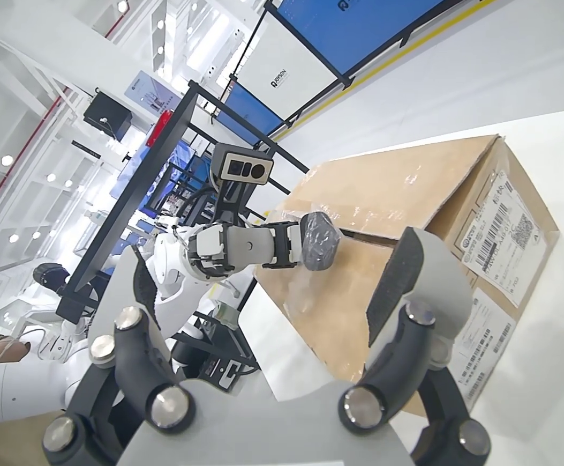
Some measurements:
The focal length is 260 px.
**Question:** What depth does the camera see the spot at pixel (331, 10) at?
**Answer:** 2.10 m

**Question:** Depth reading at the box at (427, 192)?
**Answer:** 0.23 m

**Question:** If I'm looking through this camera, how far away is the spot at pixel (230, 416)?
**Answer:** 0.06 m

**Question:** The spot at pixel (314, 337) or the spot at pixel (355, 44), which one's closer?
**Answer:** The spot at pixel (314, 337)

